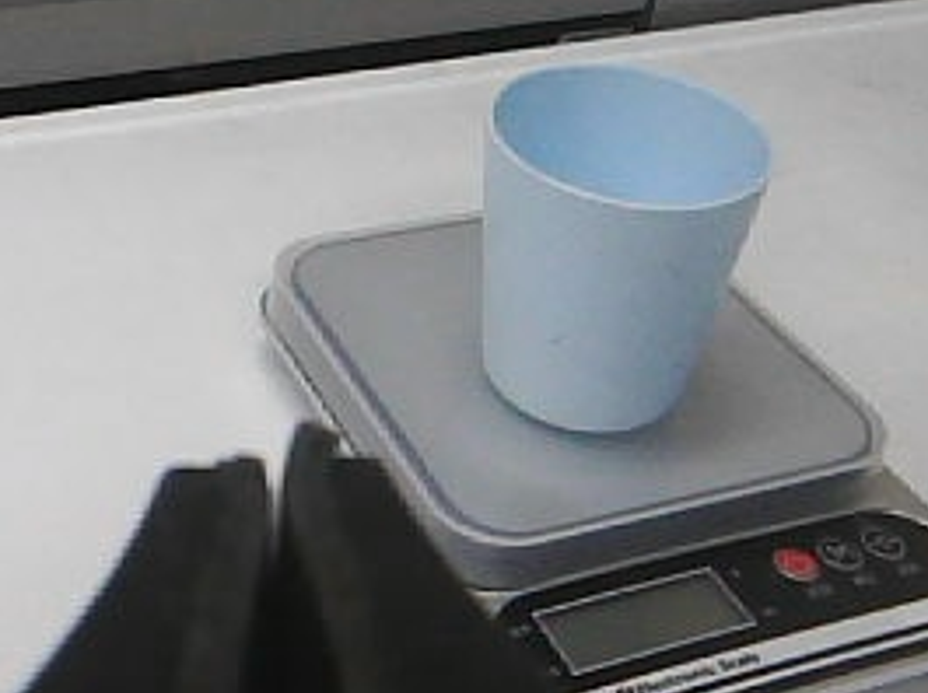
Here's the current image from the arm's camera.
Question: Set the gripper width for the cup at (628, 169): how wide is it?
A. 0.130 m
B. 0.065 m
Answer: B

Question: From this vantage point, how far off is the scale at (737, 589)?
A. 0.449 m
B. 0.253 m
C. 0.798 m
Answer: A

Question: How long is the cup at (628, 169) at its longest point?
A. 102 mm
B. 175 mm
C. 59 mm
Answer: A

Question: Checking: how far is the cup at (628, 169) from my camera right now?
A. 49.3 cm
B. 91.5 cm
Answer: A

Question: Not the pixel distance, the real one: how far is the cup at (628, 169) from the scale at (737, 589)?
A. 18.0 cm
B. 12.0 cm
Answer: B

